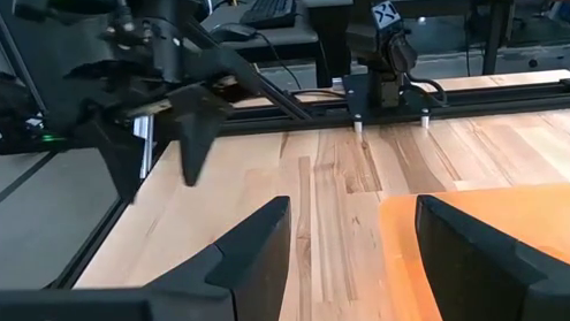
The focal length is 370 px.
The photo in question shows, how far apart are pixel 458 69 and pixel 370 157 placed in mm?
2839

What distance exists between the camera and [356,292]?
1.058 feet

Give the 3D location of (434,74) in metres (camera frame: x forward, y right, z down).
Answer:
(2.899, 1.215, -0.699)

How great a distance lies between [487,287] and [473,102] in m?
0.606

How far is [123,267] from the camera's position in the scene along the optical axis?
38.5cm

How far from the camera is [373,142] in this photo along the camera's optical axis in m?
0.544

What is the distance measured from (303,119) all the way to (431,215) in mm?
520

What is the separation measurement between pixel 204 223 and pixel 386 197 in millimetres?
209

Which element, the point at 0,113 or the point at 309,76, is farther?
the point at 309,76

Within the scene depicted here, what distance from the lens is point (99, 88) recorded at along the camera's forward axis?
299 mm

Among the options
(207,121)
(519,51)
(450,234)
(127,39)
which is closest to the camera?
(450,234)

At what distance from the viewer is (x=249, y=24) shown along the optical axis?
3.280 feet

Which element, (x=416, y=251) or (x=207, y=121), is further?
(x=416, y=251)

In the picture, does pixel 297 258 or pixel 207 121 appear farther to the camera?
pixel 297 258

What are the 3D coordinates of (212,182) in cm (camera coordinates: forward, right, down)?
(50.3, -9.3, 2.8)

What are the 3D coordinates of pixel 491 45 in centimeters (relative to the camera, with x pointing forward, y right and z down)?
(241.5, 142.2, -79.4)

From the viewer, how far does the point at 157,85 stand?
294mm

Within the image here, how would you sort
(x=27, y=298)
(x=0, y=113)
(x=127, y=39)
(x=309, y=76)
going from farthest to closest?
(x=309, y=76)
(x=0, y=113)
(x=127, y=39)
(x=27, y=298)

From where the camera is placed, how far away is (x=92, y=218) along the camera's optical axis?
53.0 centimetres

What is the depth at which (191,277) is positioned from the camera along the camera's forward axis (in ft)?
0.209

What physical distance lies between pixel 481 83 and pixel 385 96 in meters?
0.231

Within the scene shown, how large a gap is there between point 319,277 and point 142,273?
0.560ft

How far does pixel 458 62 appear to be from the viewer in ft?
10.024
